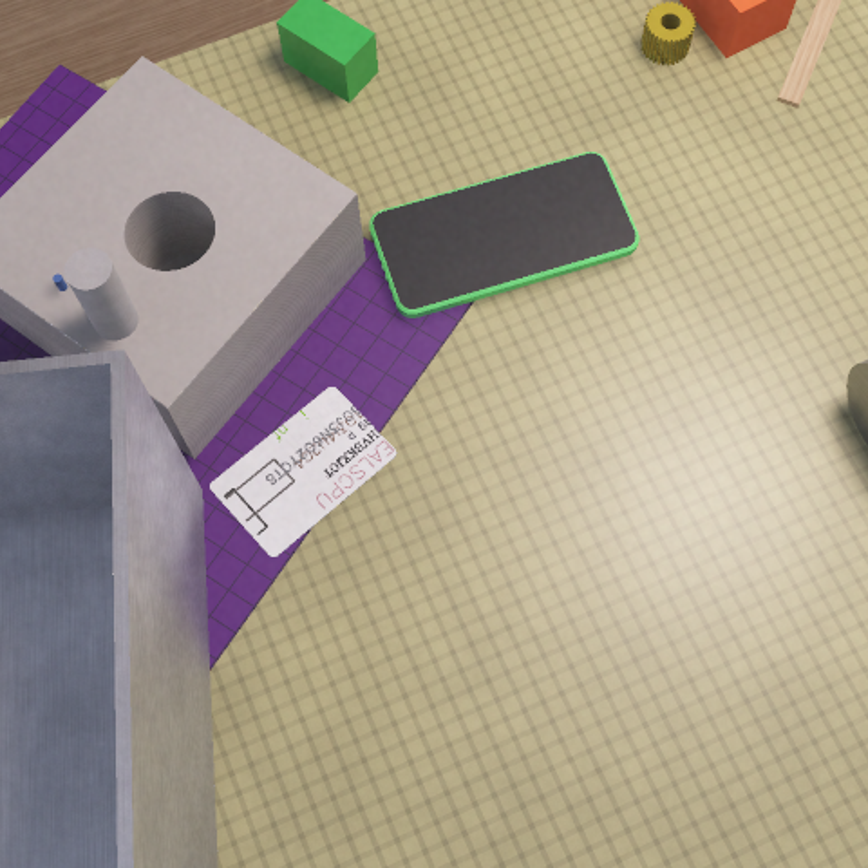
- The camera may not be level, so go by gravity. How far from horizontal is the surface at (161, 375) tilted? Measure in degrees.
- roughly 0°
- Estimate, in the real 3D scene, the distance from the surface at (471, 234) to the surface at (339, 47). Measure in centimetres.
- roughly 13 centimetres
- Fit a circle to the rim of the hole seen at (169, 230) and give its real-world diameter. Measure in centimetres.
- roughly 5 centimetres
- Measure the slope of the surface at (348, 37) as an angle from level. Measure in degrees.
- roughly 0°
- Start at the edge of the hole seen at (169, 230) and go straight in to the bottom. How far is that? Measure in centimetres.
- roughly 6 centimetres
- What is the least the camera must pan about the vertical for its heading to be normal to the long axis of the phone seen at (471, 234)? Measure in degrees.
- roughly 18°
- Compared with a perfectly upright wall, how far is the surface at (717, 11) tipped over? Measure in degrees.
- roughly 0°
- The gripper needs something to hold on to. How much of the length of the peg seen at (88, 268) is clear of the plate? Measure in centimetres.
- roughly 5 centimetres
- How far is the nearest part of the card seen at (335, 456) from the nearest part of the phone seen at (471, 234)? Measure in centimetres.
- roughly 6 centimetres
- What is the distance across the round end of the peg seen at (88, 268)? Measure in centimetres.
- roughly 2 centimetres
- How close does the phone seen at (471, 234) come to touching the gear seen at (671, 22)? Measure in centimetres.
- roughly 8 centimetres
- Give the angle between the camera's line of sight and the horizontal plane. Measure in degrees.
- roughly 68°
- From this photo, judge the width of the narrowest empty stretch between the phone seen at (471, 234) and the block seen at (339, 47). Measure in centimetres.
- roughly 8 centimetres
